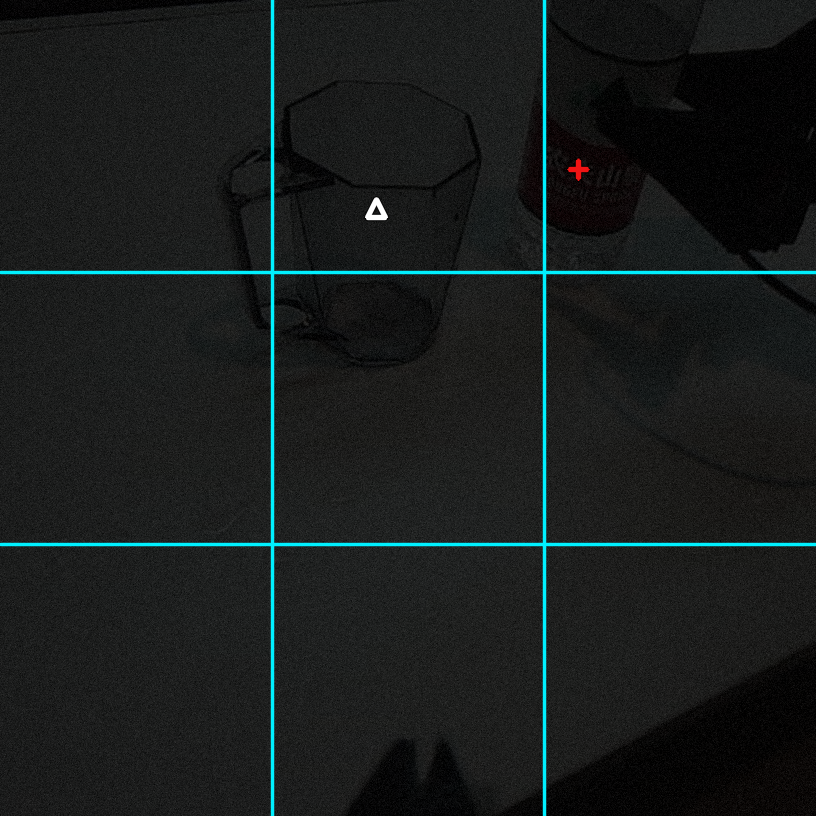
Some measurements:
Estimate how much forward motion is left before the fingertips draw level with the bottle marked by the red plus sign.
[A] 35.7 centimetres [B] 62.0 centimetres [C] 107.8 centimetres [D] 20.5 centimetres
A
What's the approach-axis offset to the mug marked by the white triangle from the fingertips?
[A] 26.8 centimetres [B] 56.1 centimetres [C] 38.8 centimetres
A
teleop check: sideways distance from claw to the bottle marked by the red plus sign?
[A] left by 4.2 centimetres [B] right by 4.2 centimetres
B
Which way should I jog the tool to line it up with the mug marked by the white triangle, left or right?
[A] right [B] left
B
